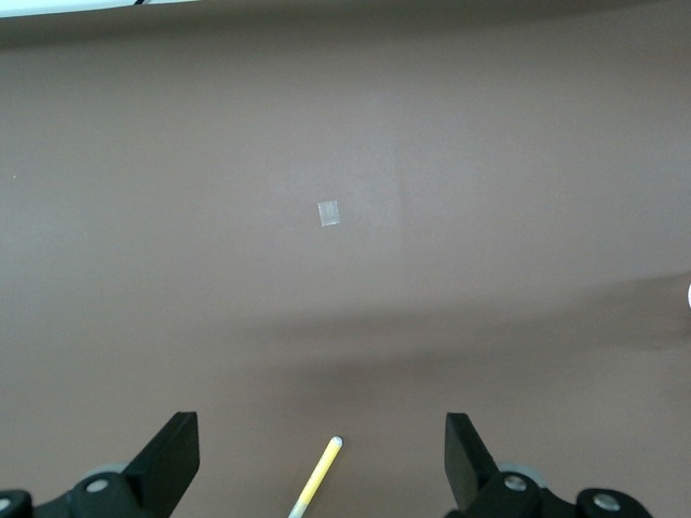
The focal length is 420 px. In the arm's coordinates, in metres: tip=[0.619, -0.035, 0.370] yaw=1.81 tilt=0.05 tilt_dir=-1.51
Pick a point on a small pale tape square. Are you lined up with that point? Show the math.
Small pale tape square: at (330, 214)
Spot straight below the gripper: (356, 288)
Gap right in the image ≈ -0.031 m
Gap up in the image ≈ 0.096 m
Image right, in the arm's axes = (cos(yaw), sin(yaw)) = (cos(1.81), sin(1.81)) = (-0.237, 0.972)
Image up, in the arm's axes = (-sin(yaw), cos(yaw)) = (-0.972, -0.237)
Move = gap right × image right + gap up × image up = -0.031 × (-0.237, 0.972) + 0.096 × (-0.972, -0.237) = (-0.086, -0.053) m
Target = tip + move = (0.619, -0.035) + (-0.086, -0.053) = (0.533, -0.088) m
Length of the move = √((-0.086)² + (-0.053)²) = 0.101 m
Lined up (within 0.02 m)? 0.101 ≥ 0.02, so no
